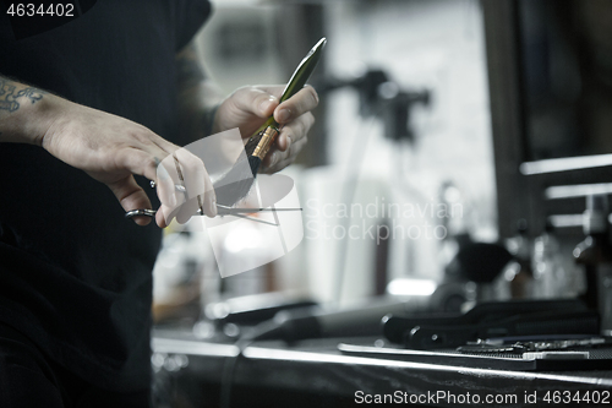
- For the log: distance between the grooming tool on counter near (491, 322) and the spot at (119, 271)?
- 413 millimetres
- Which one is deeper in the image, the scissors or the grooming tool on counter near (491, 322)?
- the grooming tool on counter
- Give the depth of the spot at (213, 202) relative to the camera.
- 790 millimetres
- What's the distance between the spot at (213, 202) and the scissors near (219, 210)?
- 18 millimetres
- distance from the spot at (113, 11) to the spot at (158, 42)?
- 72 millimetres
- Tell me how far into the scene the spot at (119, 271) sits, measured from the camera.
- 940 millimetres
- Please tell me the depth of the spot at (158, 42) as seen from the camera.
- 953 millimetres
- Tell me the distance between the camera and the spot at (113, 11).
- 893 millimetres
